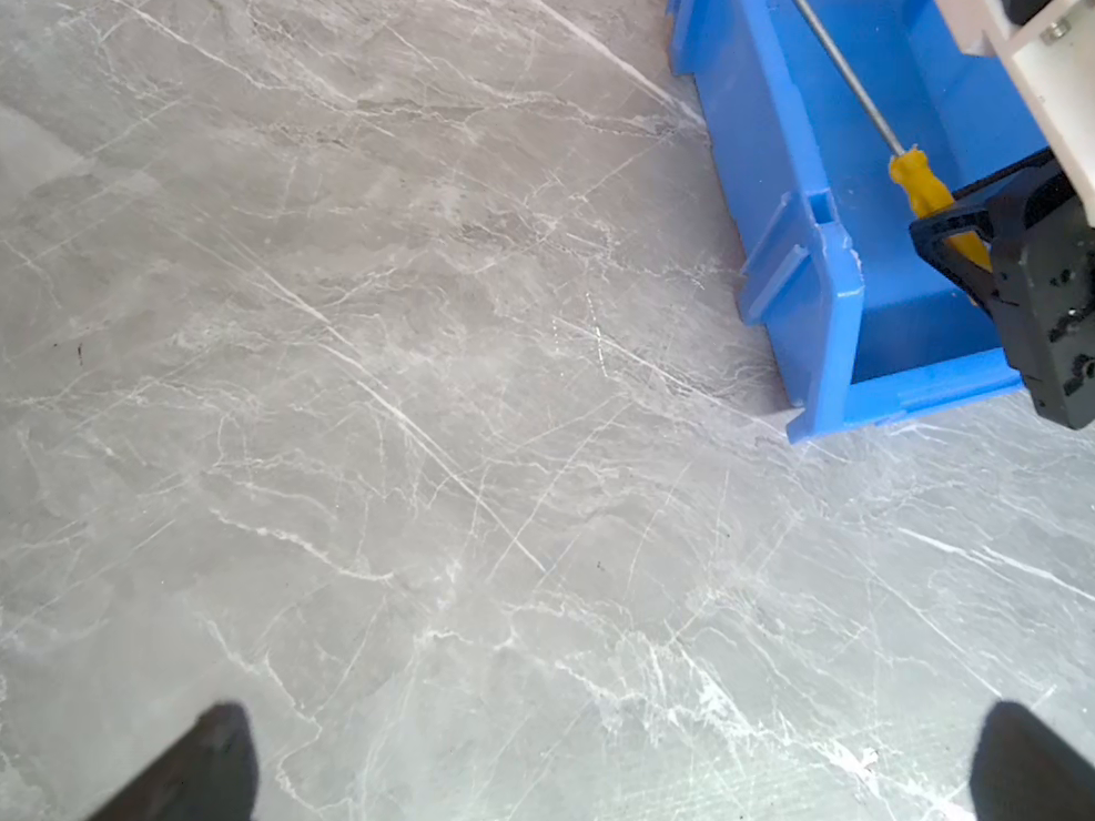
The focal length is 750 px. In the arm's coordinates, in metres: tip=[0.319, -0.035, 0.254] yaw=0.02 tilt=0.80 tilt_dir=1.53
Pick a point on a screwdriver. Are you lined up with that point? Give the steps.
Screwdriver: pixel (931, 199)
Going straight down, the gripper lands at: (581, 645)
Error right in the image: about 0.145 m
Error up in the image: about 0.167 m
Image right, in the arm's axes = (cos(yaw), sin(yaw)) = (cos(0.02), sin(0.02)) = (1.000, 0.020)
Image up, in the arm's axes = (-sin(yaw), cos(yaw)) = (-0.020, 1.000)
Move = error right * image right + error up * image up = 0.145 * (1.000, 0.020) + 0.167 * (-0.020, 1.000) = (0.142, 0.170) m
Goal = tip + move = (0.319, -0.035) + (0.142, 0.170) = (0.461, 0.135) m
Distance to move = sqrt(0.142^2 + 0.170^2) = 0.222 m
Lined up (within 0.02 m)? 0.222 >= 0.02, so no
